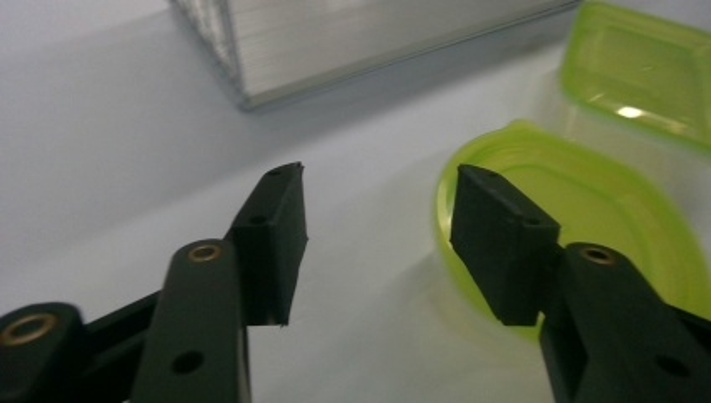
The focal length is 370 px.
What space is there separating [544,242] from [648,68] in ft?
0.824

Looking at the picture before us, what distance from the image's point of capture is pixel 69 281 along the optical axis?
0.564 ft

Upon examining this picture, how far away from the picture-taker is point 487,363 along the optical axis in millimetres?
168

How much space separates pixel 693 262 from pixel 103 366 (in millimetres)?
257

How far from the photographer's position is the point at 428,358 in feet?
0.547

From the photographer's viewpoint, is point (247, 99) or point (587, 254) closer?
point (587, 254)

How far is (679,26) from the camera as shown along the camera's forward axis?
27.3 centimetres

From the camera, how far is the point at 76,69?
26.0 cm

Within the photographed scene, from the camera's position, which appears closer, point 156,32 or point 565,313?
point 565,313

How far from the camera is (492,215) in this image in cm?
8.9

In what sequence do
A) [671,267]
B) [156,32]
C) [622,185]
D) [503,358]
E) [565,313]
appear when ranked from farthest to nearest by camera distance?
[156,32]
[622,185]
[671,267]
[503,358]
[565,313]

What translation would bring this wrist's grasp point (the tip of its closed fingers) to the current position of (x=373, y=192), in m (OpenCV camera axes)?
(0.001, -0.008, 0.109)

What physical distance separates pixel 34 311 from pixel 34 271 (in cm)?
15.1

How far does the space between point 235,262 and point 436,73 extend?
0.269 meters

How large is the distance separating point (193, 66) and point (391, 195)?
0.603 feet

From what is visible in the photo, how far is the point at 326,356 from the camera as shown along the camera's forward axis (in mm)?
163

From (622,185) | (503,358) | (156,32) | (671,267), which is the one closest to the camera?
(503,358)

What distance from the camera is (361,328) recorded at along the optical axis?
17.2 cm

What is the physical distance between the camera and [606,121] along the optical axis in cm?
21.3

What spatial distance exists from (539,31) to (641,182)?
0.690 feet

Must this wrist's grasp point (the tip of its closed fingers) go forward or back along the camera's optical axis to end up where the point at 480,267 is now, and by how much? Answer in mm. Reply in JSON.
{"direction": "back", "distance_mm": 18}

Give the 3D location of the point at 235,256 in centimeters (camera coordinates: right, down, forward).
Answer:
(-2.5, 1.1, 7.6)

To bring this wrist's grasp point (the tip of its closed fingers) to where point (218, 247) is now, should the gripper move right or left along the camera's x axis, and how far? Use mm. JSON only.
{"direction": "left", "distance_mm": 39}

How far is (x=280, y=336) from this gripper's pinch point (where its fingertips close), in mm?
93

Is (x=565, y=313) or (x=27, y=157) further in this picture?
(x=27, y=157)

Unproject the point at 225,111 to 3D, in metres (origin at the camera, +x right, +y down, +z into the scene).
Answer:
(-0.089, -0.062, 0.249)

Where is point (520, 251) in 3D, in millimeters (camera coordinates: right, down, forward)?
(36, 11, 79)
